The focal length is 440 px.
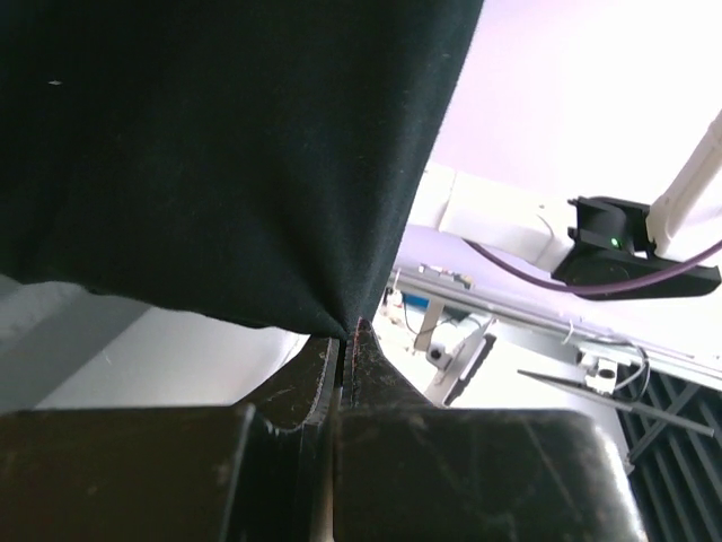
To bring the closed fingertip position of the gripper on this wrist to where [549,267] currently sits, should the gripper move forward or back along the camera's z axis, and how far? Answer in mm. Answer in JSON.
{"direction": "forward", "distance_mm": 288}

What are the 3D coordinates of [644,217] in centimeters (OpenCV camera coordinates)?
(27.4, -5.8, 42.7)

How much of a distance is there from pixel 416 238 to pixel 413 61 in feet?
2.08

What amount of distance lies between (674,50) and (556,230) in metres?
0.38

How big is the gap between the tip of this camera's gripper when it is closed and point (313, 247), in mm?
29

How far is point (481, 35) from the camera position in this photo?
632mm

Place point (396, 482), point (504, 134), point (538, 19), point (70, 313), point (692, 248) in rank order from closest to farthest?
point (396, 482), point (70, 313), point (692, 248), point (538, 19), point (504, 134)

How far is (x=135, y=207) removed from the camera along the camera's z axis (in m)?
0.16

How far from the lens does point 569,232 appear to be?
1.351ft

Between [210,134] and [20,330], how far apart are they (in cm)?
17.1

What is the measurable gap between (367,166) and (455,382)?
639mm

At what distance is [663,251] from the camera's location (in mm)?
393

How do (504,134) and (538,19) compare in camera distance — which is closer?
(538,19)

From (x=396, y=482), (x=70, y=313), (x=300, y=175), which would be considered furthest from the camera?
(x=70, y=313)

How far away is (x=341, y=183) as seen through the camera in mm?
161

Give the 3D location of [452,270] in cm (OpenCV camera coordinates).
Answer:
(16.1, -1.3, 80.2)

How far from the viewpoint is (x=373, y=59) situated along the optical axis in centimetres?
15.8

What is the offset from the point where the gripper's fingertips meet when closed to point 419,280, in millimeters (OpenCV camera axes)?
(106, -10, 654)

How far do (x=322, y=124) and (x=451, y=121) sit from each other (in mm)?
606

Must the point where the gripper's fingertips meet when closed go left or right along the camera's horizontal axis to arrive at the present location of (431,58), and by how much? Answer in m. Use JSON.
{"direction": "right", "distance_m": 0.030}

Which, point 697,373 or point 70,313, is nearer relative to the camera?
point 70,313

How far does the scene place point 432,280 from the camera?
2.638 ft

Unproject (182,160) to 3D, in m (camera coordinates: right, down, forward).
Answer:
(-0.067, -0.043, 0.163)

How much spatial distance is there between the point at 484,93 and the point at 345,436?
73.0 cm

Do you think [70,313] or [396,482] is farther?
[70,313]

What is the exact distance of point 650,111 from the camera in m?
0.62

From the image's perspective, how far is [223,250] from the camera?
0.16m
